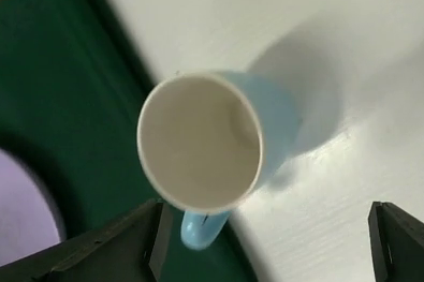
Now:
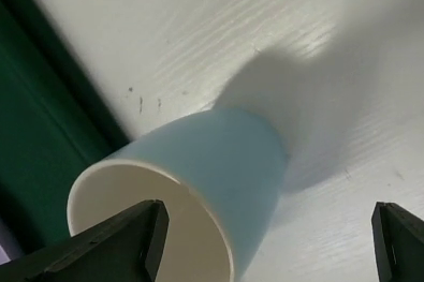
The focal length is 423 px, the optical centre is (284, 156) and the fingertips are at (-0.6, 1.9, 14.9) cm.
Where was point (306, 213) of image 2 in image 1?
[313, 173]
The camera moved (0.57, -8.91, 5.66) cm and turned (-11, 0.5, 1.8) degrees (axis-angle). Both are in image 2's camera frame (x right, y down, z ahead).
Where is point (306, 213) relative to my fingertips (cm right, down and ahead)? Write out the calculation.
Same point in image 1: (313, 173)
Lens distortion: small
Without the rotation = (313, 173) rotated by (11, -0.5, -1.8) degrees = (309, 90)
Shift in y = 90 - 213 = -123 px
Pixels from centre = 90 - 156 = -66 px
Depth = (focal length * move down - pixels from centre * move ahead) / shift = (423 * (-8.91) - (-66) * 5.66) / (-123) = (-3768.93 - (-373.56)) / (-123) = -3395.37 / (-123) = 27.6 cm
Right of the camera = (x - centre x) * depth / focal length = (306 - 284) * 27.6 / 423 = 1.4 cm
Down from the camera = (y - centre y) * depth / focal length = (213 - 156) * 27.6 / 423 = 3.7 cm
From the fingertips = (right, down, depth) - fingertips = (1.4, 3.7, 27.6) - (-0.6, 1.9, 14.9) = (2.0, 1.8, 12.7) cm
Is that point where the fingertips would close? no
